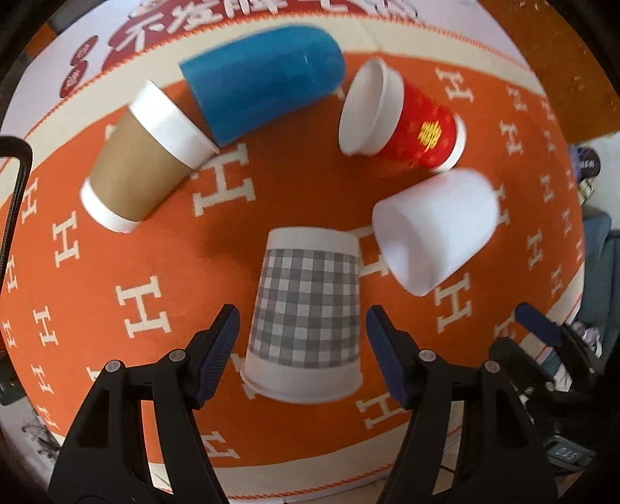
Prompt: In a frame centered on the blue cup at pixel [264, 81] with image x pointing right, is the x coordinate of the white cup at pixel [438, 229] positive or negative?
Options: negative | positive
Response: positive

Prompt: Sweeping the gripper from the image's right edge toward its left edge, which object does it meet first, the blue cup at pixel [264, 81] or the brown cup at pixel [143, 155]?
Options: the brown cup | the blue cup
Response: the blue cup

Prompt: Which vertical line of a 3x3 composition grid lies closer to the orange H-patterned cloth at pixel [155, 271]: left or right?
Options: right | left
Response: left

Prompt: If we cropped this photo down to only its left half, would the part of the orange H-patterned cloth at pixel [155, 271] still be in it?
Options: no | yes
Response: yes

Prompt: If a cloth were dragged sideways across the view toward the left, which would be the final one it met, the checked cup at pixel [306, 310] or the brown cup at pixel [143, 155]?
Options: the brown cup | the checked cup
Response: the brown cup

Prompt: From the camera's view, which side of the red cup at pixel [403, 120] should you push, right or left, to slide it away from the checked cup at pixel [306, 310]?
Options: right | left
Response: left

